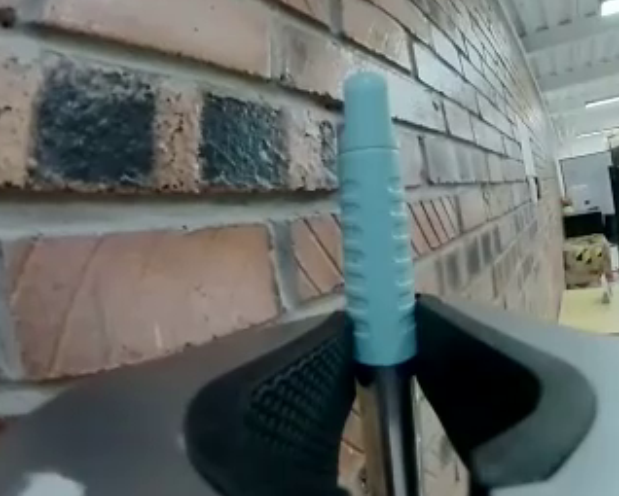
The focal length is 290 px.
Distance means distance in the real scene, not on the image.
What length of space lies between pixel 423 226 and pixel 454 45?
348 millimetres

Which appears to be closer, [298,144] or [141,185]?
[141,185]

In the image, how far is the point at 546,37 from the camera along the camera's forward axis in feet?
5.780

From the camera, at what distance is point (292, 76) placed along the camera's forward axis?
0.158m

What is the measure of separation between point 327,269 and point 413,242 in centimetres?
10.5

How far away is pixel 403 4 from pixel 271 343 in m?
0.363

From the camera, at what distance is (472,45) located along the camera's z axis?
1.439ft

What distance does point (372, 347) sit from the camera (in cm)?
10.4

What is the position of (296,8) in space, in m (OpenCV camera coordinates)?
(-0.017, -0.154, 0.153)

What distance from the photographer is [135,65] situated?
105 millimetres

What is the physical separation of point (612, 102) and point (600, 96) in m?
0.229

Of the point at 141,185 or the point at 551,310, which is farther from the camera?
the point at 551,310

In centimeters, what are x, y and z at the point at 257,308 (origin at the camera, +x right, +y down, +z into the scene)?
(-2.5, 2.9, 15.1)

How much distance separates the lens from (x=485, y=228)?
1.313 feet

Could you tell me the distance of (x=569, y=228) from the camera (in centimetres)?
231.7

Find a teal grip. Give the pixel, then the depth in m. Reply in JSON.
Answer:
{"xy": [374, 220], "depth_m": 0.089}

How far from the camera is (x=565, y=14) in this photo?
142.7 cm

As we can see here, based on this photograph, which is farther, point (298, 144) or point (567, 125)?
point (567, 125)
